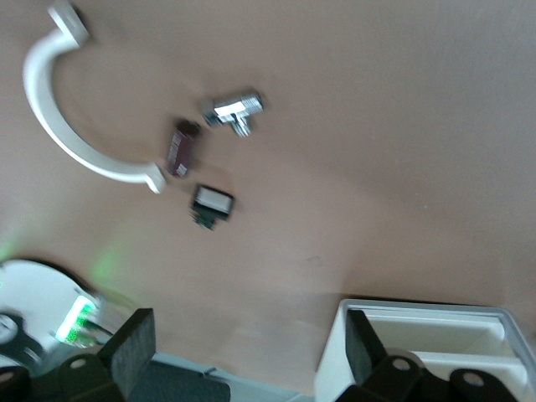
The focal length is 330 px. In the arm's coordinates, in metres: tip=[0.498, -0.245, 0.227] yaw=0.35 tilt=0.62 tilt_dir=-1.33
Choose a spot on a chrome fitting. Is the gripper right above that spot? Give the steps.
Chrome fitting: at (234, 112)
Spot straight below the gripper: (276, 118)
Offset right in the image ~ -0.040 m
Offset up in the image ~ 0.015 m
Image right, in the arm's axes = (cos(yaw), sin(yaw)) = (cos(0.35), sin(0.35)) = (0.939, 0.343)
Image up, in the arm's axes = (-sin(yaw), cos(yaw)) = (-0.343, 0.939)
Move = offset right * image right + offset up * image up = -0.040 * (0.939, 0.343) + 0.015 * (-0.343, 0.939) = (-0.043, 0.000) m
Target = tip + move = (0.498, -0.245) + (-0.043, 0.000) = (0.455, -0.245) m
Length of the move = sqrt((-0.043)**2 + 0.000**2) = 0.043 m
Lined up (within 0.02 m)? 0.043 >= 0.02, so no
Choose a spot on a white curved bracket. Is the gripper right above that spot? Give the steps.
White curved bracket: at (55, 122)
Spot straight below the gripper: (276, 118)
Offset right in the image ~ -0.243 m
Offset up in the image ~ -0.004 m
Image right, in the arm's axes = (cos(yaw), sin(yaw)) = (cos(0.35), sin(0.35)) = (0.939, 0.343)
Image up, in the arm's axes = (-sin(yaw), cos(yaw)) = (-0.343, 0.939)
Move = offset right * image right + offset up * image up = -0.243 * (0.939, 0.343) + (-0.004) * (-0.343, 0.939) = (-0.227, -0.087) m
Target = tip + move = (0.498, -0.245) + (-0.227, -0.087) = (0.271, -0.332) m
Length of the move = sqrt((-0.227)**2 + (-0.087)**2) = 0.243 m
Lined up (within 0.02 m)? 0.243 >= 0.02, so no
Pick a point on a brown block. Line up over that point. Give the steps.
Brown block: at (180, 150)
Spot straight below the gripper: (276, 118)
Offset right in the image ~ -0.103 m
Offset up in the image ~ -0.027 m
Image right, in the arm's axes = (cos(yaw), sin(yaw)) = (cos(0.35), sin(0.35)) = (0.939, 0.343)
Image up, in the arm's axes = (-sin(yaw), cos(yaw)) = (-0.343, 0.939)
Move = offset right * image right + offset up * image up = -0.103 * (0.939, 0.343) + (-0.027) * (-0.343, 0.939) = (-0.087, -0.061) m
Target = tip + move = (0.498, -0.245) + (-0.087, -0.061) = (0.411, -0.306) m
Length of the move = sqrt((-0.087)**2 + (-0.061)**2) = 0.106 m
Lined up before moving (within 0.02 m)? 0.106 >= 0.02, so no
